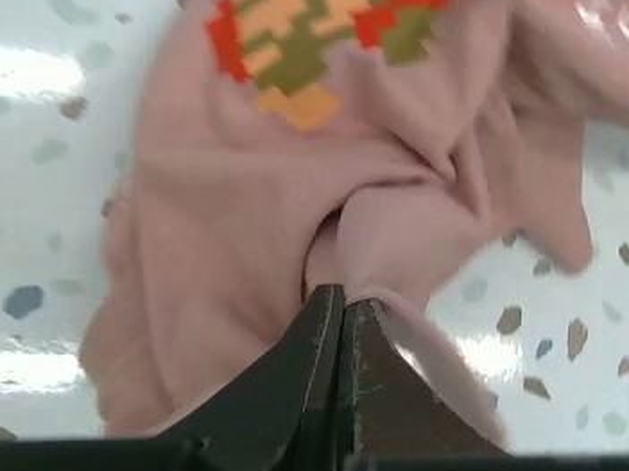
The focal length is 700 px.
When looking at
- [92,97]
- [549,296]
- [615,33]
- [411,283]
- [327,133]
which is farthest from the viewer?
[549,296]

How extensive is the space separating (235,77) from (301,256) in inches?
3.29

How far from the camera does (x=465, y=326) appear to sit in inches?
13.29

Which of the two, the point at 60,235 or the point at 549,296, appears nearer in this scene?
the point at 60,235

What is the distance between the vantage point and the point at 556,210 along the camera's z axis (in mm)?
332

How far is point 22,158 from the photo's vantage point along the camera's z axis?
0.295 m

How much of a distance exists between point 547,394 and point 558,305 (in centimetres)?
4.6

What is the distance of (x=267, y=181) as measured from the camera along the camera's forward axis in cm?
22.3

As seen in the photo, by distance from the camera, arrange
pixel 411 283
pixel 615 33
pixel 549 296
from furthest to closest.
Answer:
pixel 549 296, pixel 615 33, pixel 411 283

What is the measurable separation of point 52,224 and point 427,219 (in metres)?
0.165

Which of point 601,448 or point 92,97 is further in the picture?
point 601,448

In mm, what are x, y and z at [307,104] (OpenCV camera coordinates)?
(-2, -46, 247)

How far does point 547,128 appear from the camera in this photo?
32.0cm

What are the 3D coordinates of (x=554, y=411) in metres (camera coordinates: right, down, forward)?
(0.122, 0.089, 0.350)

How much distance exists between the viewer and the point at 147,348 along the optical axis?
257 mm

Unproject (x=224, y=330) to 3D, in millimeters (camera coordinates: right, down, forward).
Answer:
(-28, 30, 229)

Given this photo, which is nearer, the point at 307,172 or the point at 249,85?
the point at 307,172

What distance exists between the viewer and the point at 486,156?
284 mm

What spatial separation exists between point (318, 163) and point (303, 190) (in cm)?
1.2

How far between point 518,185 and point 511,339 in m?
0.081

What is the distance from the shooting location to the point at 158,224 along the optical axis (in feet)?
0.798

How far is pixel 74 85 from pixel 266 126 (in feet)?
0.317

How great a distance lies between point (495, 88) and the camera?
27.2cm
